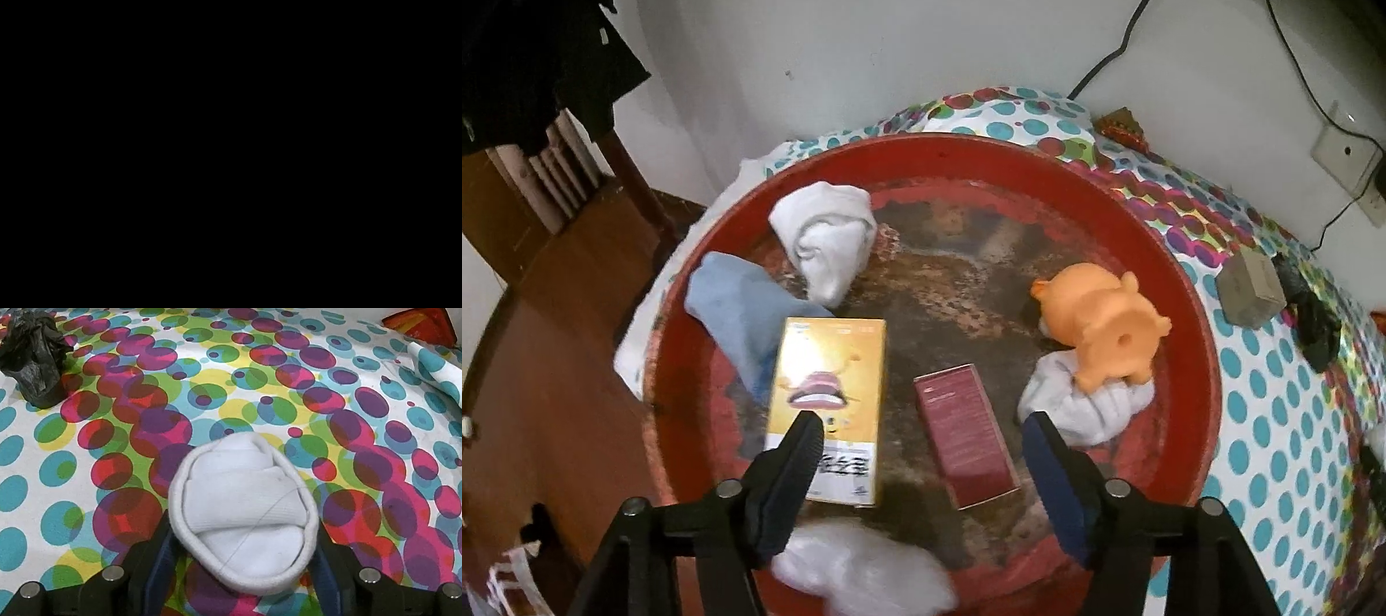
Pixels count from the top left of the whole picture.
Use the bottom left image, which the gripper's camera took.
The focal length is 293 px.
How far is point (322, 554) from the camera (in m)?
0.088
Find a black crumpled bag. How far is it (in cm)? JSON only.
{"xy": [34, 359], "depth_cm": 15.6}
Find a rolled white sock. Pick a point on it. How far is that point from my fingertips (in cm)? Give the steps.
Where the fingertips would meet: at (242, 520), depth ≈ 12.9 cm
Rolled white sock: at (243, 516), depth ≈ 8.9 cm
Forward = object depth - fingertip depth = 8.9 - 12.9 = -4.0 cm
Right of the fingertips ≈ 0.0 cm
Down from the fingertips ≈ -1.3 cm
Total distance = √(forward² + right² + down²) = √((-4.0)² + 0.0² + (-1.3)²) = 4.2 cm
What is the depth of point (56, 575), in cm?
10.4
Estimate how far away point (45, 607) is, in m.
0.059
